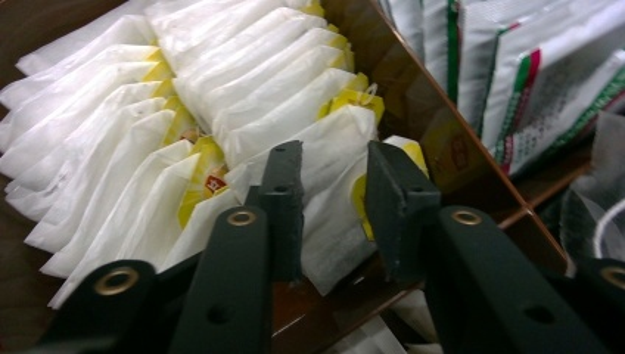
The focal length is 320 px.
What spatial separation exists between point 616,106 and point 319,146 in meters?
0.091

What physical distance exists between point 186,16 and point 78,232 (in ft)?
0.250

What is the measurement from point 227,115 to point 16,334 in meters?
0.077

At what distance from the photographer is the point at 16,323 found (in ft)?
0.256

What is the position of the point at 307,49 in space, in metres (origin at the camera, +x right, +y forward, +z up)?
(-0.001, 0.111, 0.044)

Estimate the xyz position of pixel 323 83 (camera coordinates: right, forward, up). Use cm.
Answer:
(0.4, 10.9, 3.2)

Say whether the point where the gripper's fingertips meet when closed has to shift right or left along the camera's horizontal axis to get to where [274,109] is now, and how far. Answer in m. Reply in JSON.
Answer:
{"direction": "left", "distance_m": 0.022}

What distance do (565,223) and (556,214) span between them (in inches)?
0.41

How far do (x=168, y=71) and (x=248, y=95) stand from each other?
3.4 centimetres

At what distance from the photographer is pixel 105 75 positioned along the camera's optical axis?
0.103 meters

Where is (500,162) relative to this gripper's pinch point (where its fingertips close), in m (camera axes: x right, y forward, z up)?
(0.064, 0.013, 0.012)

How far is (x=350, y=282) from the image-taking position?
0.374 feet

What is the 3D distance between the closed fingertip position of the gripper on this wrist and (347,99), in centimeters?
3.4

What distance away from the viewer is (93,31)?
0.106m

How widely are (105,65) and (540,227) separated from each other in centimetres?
13.8

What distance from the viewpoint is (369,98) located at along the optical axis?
118 millimetres

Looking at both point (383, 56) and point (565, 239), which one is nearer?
point (565, 239)

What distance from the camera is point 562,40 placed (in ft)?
0.309

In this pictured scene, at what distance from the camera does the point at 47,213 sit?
9.3 cm

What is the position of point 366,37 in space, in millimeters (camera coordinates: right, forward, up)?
(20, 112, 49)

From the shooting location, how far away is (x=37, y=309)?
0.084m

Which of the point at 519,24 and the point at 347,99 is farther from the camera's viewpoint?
the point at 347,99

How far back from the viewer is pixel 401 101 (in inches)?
4.43

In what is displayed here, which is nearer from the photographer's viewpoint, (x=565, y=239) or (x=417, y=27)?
(x=565, y=239)

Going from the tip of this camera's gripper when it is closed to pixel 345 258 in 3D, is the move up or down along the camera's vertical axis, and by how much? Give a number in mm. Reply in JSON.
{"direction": "down", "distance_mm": 21}
